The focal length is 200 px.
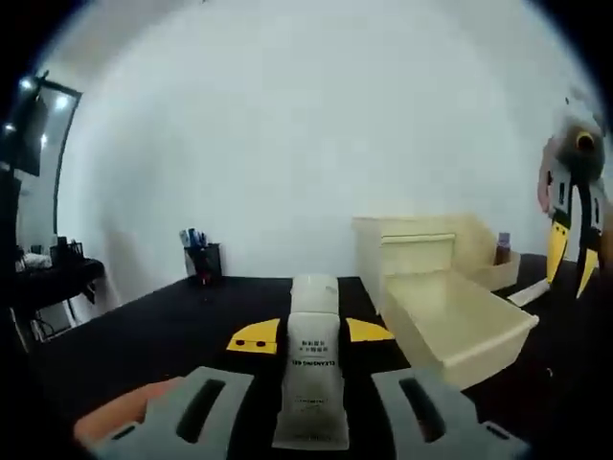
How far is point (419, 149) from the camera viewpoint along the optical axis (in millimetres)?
451

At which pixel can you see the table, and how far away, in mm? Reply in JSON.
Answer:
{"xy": [172, 321], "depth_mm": 243}

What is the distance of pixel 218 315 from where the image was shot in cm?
28.5

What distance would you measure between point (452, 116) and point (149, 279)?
1.146 metres

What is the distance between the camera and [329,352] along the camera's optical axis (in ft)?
0.294

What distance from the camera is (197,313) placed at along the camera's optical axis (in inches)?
11.15

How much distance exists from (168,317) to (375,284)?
13.74 inches

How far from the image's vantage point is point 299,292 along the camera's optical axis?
0.114m

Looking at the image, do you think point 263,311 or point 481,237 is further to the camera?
point 481,237

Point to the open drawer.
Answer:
(458, 321)

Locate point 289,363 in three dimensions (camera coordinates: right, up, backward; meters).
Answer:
(-0.011, -0.069, -0.089)

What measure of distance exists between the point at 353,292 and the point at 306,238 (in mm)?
181

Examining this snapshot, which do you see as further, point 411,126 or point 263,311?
point 411,126

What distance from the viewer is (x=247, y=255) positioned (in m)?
0.513

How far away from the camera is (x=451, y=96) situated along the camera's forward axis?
16.46 inches

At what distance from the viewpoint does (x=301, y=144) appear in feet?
1.566

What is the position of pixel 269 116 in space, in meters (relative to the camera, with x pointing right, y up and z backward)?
(-0.111, 0.307, -0.478)

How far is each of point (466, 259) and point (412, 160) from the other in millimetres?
280

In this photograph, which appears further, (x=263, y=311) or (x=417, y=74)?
(x=417, y=74)
